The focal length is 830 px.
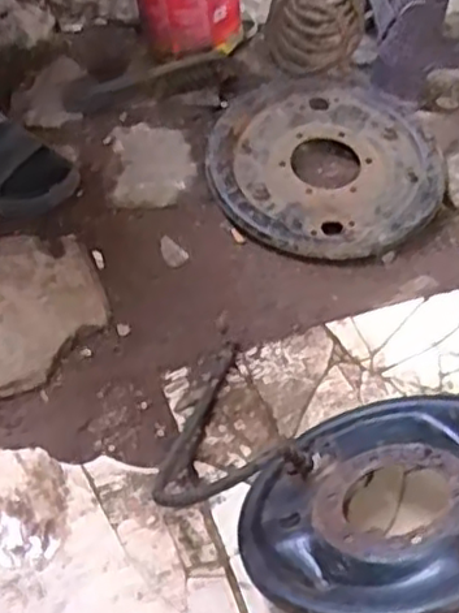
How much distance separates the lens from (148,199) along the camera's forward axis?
106.0 centimetres

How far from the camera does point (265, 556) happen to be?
68.4 cm

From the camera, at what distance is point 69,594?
74.0 centimetres

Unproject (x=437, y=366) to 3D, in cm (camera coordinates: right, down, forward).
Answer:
(23.1, 6.7, 92.0)

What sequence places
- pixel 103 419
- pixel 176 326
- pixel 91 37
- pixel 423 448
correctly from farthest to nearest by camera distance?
pixel 91 37 > pixel 176 326 > pixel 103 419 > pixel 423 448

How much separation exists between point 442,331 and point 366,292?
3.90 inches

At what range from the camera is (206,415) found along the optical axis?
858 millimetres

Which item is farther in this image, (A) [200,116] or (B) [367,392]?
(A) [200,116]

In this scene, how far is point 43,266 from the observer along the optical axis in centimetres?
95.3

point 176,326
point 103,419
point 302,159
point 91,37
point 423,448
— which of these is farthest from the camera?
point 91,37

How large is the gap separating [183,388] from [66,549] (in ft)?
0.707

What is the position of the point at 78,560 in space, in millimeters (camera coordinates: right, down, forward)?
(-138, 233, 754)

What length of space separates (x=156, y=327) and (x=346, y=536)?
13.60 inches

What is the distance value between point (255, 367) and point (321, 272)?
15.8cm

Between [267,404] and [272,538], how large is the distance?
188 millimetres

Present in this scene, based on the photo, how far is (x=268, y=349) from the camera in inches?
36.35

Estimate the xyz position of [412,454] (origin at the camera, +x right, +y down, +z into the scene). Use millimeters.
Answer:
(167, 136, 755)

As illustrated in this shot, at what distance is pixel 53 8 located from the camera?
1.283 meters

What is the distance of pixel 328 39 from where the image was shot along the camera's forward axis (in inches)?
49.35

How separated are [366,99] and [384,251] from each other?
0.799ft

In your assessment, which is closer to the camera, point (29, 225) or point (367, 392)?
point (367, 392)

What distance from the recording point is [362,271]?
0.999 m

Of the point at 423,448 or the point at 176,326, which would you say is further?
the point at 176,326
